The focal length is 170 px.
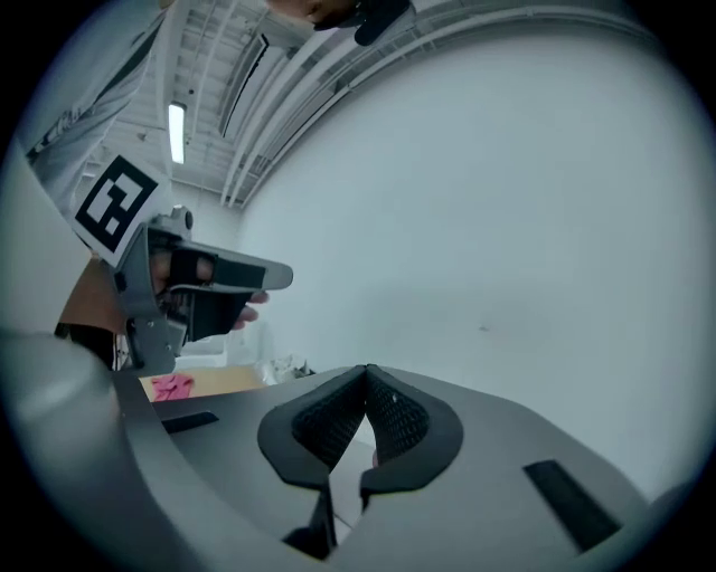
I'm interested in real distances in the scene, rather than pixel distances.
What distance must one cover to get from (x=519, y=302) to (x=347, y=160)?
92.3 centimetres

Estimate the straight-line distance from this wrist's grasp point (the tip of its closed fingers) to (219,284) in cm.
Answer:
11.6

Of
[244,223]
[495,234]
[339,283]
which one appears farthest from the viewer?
[244,223]

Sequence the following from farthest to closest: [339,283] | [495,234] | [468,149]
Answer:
[339,283] → [468,149] → [495,234]

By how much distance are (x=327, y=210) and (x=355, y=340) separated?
63.7 centimetres

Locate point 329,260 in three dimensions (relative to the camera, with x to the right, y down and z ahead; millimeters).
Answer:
(-152, -108, 745)

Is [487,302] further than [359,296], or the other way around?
[359,296]

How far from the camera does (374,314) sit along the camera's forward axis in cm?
55.0

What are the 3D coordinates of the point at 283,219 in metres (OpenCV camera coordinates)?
(-0.631, -0.519, 1.220)

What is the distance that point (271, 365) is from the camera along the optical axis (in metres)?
0.726

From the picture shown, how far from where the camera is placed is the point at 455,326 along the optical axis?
0.377 meters

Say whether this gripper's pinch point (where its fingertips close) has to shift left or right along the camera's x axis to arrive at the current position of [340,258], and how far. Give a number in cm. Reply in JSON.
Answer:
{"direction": "left", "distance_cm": 8.7}

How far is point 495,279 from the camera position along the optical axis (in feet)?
1.073

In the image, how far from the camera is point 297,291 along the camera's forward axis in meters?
0.928

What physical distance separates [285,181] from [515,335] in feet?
6.010

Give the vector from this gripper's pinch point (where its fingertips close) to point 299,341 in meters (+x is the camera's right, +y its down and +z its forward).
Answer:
(-0.341, 0.254, 0.755)

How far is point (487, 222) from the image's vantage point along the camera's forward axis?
0.344 m

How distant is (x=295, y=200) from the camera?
43.63 inches

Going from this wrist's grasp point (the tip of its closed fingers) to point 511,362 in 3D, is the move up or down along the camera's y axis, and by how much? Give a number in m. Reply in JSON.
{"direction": "down", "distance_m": 0.117}

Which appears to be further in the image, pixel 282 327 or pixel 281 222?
pixel 281 222

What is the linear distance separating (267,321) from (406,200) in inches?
50.03

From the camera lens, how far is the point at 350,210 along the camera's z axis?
68.6 centimetres

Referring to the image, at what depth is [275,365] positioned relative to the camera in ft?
2.389

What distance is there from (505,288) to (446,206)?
263mm

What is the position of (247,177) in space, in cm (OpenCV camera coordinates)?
(-176.1, -164.8, 202.9)

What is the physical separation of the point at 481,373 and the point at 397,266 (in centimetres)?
36.4

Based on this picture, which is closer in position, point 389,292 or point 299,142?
point 389,292
